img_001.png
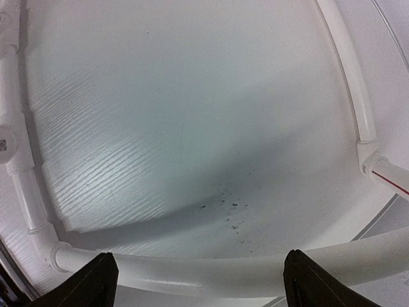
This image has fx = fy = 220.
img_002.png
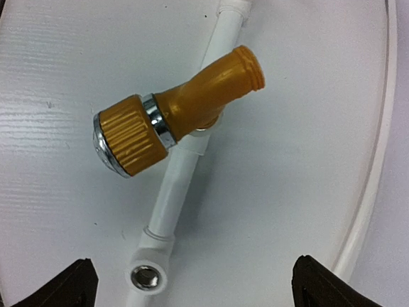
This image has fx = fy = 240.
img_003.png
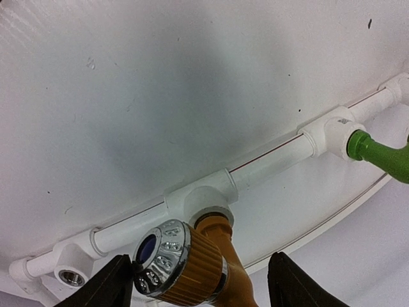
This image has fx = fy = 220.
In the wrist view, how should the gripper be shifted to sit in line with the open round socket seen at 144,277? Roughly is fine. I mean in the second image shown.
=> 2 in left, 4 in down.
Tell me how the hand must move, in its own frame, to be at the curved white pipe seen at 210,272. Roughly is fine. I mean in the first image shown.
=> 0 in right, 1 in down, 0 in forward.
